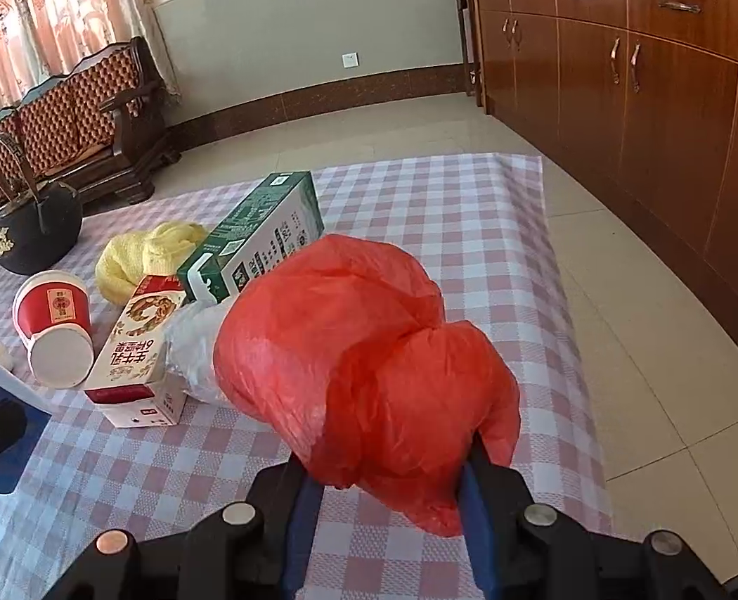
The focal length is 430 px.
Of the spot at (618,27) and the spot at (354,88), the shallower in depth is the spot at (618,27).
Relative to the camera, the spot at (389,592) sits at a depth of 13.4 centimeters.
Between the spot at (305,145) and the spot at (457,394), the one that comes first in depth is the spot at (457,394).
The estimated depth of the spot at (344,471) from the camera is 9.1 centimeters.
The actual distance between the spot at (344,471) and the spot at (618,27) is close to 120.8 centimeters.
